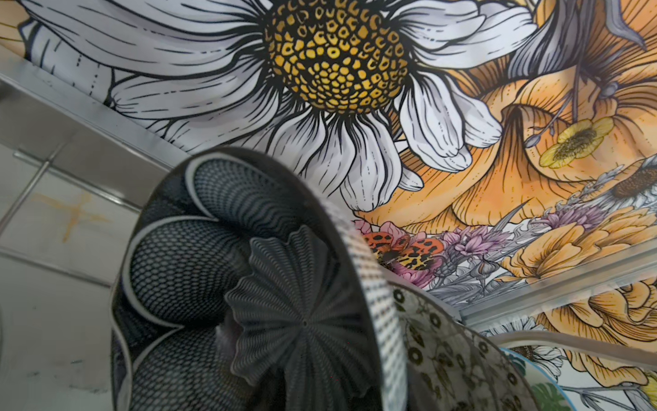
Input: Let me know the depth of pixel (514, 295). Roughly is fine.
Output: Maybe 57 cm.
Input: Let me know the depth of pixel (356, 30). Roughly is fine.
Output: Maybe 20 cm.
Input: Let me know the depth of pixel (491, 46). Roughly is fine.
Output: Maybe 22 cm.
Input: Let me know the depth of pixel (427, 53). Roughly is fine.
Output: Maybe 22 cm.
